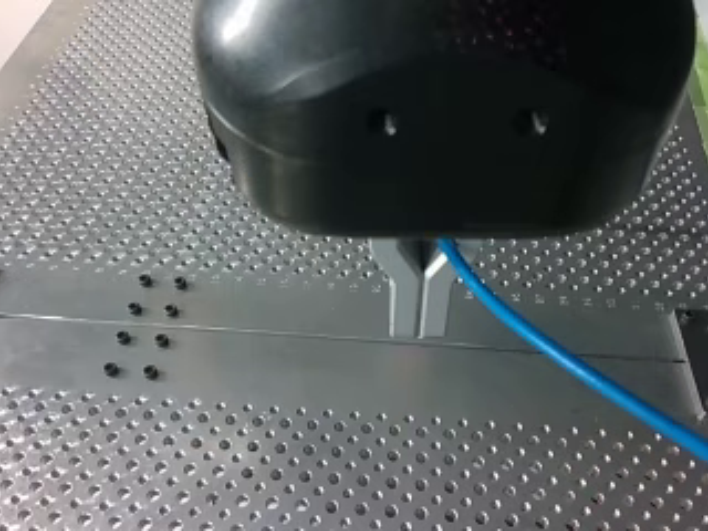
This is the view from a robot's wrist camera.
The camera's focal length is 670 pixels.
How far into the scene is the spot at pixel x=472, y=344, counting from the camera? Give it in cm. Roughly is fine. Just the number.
54
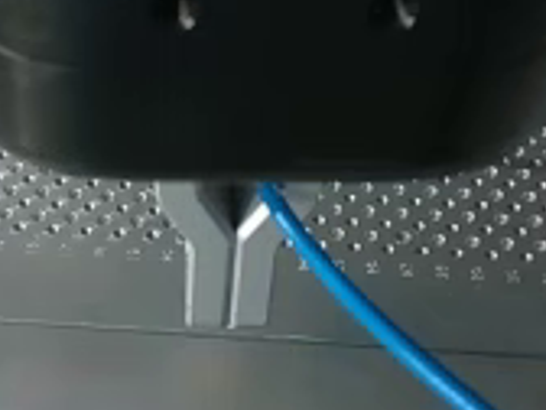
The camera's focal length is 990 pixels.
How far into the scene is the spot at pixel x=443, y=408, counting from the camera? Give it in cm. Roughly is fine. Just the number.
52
